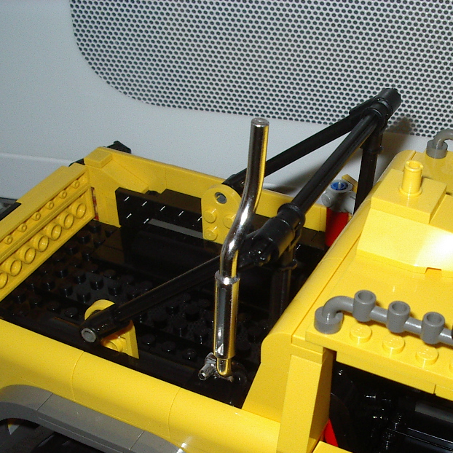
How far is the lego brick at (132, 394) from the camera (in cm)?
23.3
